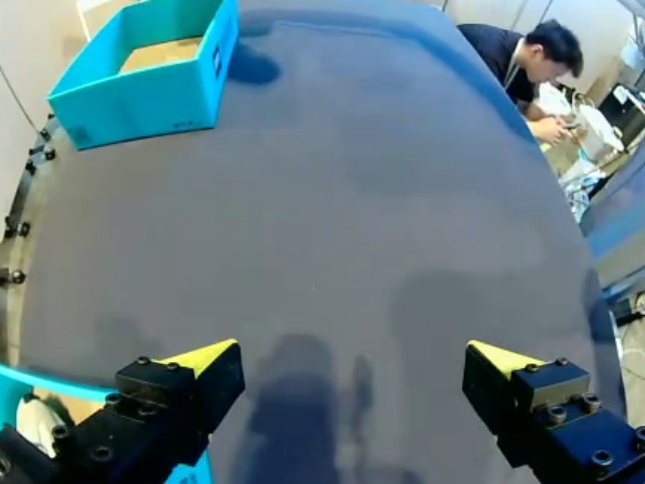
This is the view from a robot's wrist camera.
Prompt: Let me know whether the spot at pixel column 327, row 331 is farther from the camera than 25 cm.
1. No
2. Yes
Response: 2. Yes

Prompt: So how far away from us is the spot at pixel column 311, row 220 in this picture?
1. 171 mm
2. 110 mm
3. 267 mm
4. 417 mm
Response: 4. 417 mm

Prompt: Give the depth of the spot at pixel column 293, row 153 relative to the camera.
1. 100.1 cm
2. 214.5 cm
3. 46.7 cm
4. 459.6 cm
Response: 3. 46.7 cm

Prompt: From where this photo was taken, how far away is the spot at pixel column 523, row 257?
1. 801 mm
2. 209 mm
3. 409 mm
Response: 3. 409 mm

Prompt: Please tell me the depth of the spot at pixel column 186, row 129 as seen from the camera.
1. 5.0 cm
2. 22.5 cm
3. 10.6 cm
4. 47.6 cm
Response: 4. 47.6 cm

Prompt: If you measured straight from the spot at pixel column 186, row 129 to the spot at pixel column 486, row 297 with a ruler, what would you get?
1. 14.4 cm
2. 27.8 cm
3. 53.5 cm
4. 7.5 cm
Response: 3. 53.5 cm

